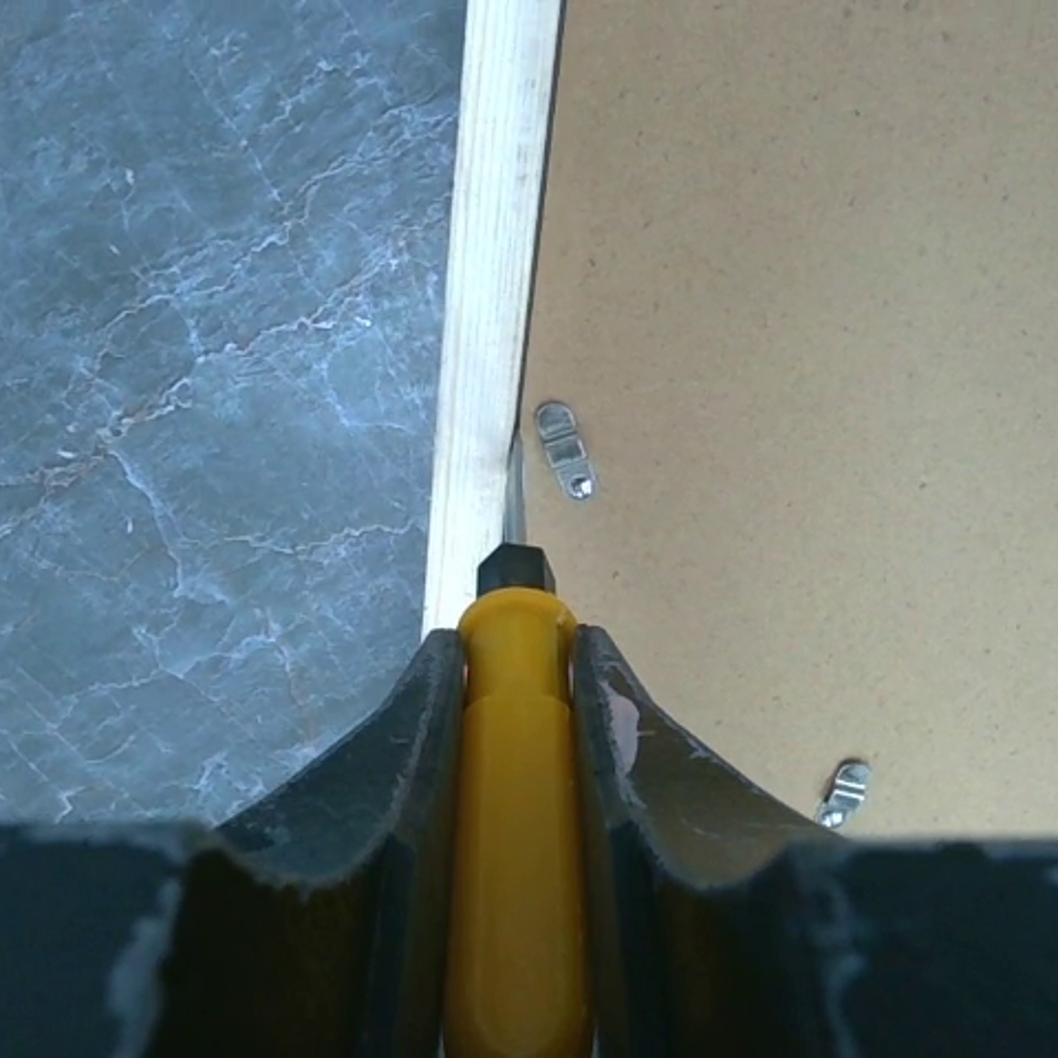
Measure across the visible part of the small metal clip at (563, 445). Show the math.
Real size: about 2.2 cm
Edges: (549, 403), (581, 499)
Size in pixels = sqrt((581 - 549)^2 + (499 - 403)^2) = 101 px
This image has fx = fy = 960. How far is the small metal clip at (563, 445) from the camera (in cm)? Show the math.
Depth = focal length * real size / size in pixels = 960 * 2.2 / 101 = 20.9 cm
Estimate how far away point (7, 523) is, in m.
0.231
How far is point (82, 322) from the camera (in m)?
0.209
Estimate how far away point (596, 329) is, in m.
0.192
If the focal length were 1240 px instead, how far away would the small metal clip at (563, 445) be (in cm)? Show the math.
Depth = focal length * real size / size in pixels = 1240 * 2.2 / 101 = 27.0 cm
